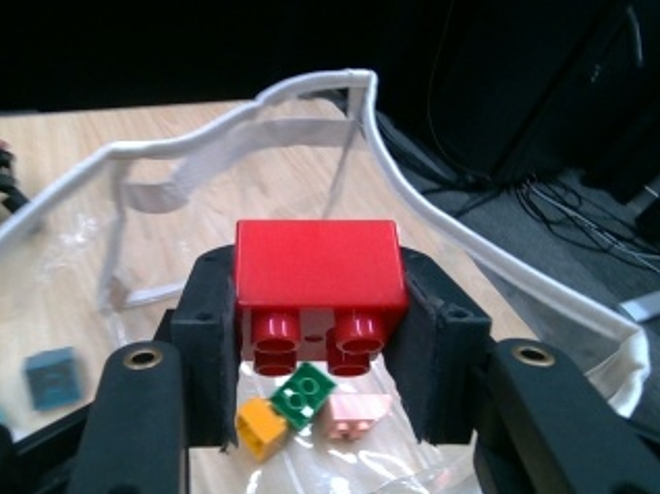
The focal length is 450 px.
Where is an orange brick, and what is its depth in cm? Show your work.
Location: (262, 428)
Endpoints: (242, 407), (277, 448)
Span in the image = sqrt((277 - 242)**2 + (448 - 407)**2) = 54 px
Actual span ~ 3.6 cm
Depth = focal length * actual span / span in the image = 450 * 3.6 / 54 = 30.0 cm
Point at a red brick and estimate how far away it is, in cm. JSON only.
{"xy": [320, 275], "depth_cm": 8.8}
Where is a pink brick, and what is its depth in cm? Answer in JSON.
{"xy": [358, 412], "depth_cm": 32.1}
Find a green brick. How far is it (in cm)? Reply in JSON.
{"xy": [301, 395], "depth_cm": 33.0}
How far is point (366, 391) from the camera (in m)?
0.369
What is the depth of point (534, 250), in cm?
155.3
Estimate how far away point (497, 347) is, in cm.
7.0
